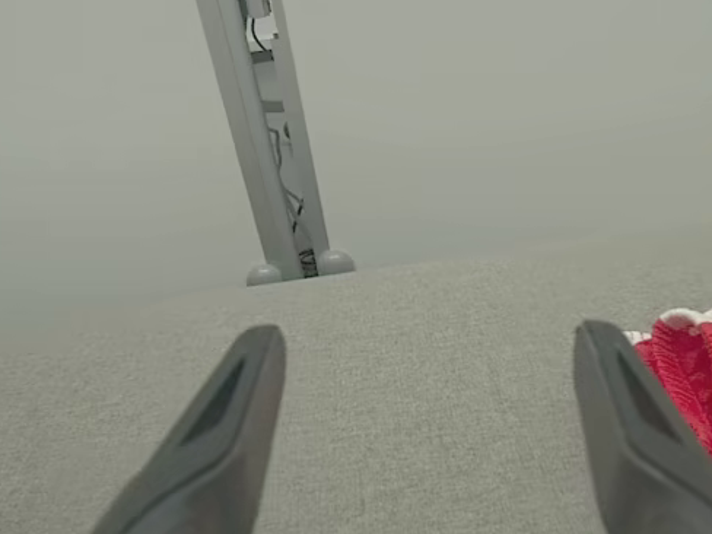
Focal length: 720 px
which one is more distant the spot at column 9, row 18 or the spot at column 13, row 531 The spot at column 9, row 18.
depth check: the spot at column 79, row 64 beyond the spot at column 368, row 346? Yes.
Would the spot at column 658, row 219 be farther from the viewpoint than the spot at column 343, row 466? Yes.
